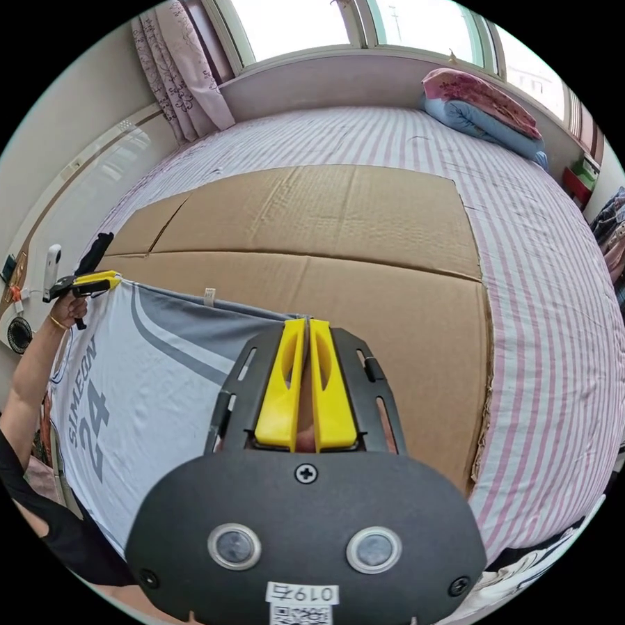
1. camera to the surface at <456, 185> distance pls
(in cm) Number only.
32.4
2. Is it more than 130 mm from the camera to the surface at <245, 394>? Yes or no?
No.
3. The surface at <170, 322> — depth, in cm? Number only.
28.5
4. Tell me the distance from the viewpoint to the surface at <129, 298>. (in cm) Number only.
35.0
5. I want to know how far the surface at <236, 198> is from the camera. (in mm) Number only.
419
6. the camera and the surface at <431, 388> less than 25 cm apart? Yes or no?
Yes.
